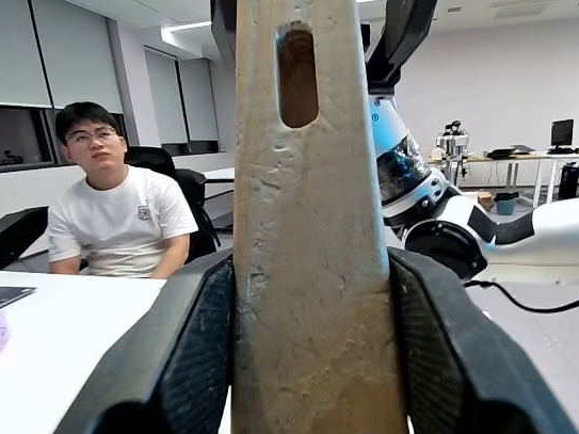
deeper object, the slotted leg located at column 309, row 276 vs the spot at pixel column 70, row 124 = spot at pixel column 70, row 124
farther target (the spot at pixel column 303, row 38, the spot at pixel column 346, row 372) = spot at pixel column 303, row 38
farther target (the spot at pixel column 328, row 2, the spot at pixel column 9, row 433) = spot at pixel column 9, row 433
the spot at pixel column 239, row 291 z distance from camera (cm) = 8.0
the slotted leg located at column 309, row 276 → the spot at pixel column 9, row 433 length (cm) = 59.3
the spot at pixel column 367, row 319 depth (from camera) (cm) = 7.3
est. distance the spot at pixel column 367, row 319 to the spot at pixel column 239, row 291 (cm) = 3.2
